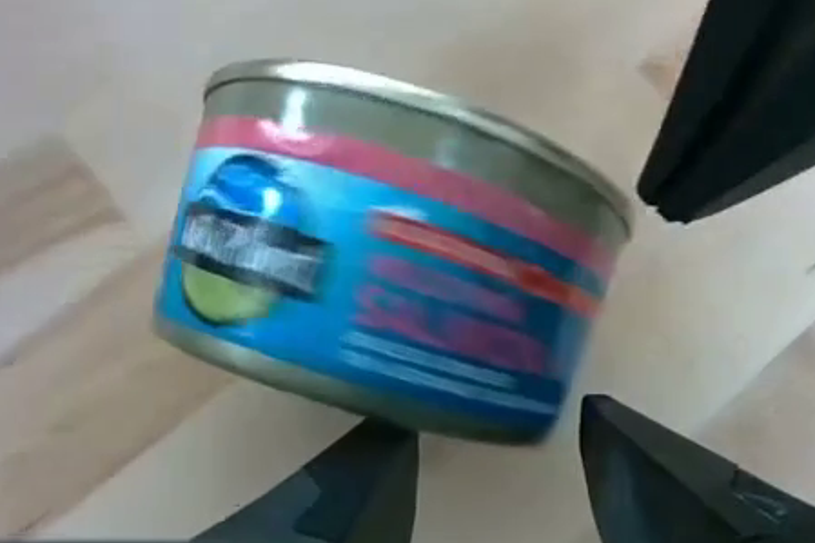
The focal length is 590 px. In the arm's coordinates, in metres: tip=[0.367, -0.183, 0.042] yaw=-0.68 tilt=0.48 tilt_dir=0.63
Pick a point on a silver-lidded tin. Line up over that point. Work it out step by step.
Silver-lidded tin: at (396, 240)
Spot straight below the gripper: (502, 418)
Offset right in the picture: about -0.022 m
Offset up in the picture: about 0.025 m
Picture right, in the arm's axes = (cos(yaw), sin(yaw)) = (cos(-0.68), sin(-0.68)) = (0.778, -0.629)
Picture up, in the arm's axes = (-sin(yaw), cos(yaw)) = (0.629, 0.778)
Move = offset right * picture right + offset up * picture up = -0.022 * (0.778, -0.629) + 0.025 * (0.629, 0.778) = (-0.001, 0.033) m
Goal = tip + move = (0.367, -0.183) + (-0.001, 0.033) = (0.366, -0.150) m
Distance to move = sqrt((-0.001)^2 + 0.033^2) = 0.033 m
Lined up to begin with (within 0.02 m)? 0.033 >= 0.02, so no
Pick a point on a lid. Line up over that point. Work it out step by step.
Lid: at (311, 73)
Spot straight below the gripper: (502, 418)
Offset right in the picture: about -0.033 m
Offset up in the picture: about 0.048 m
Picture right, in the arm's axes = (cos(yaw), sin(yaw)) = (cos(-0.68), sin(-0.68)) = (0.778, -0.629)
Picture up, in the arm's axes = (-sin(yaw), cos(yaw)) = (0.629, 0.778)
Move = offset right * picture right + offset up * picture up = -0.033 * (0.778, -0.629) + 0.048 * (0.629, 0.778) = (0.005, 0.058) m
Goal = tip + move = (0.367, -0.183) + (0.005, 0.058) = (0.372, -0.125) m
Distance to move = sqrt(0.005^2 + 0.058^2) = 0.058 m
Lined up to begin with (within 0.02 m)? 0.058 >= 0.02, so no
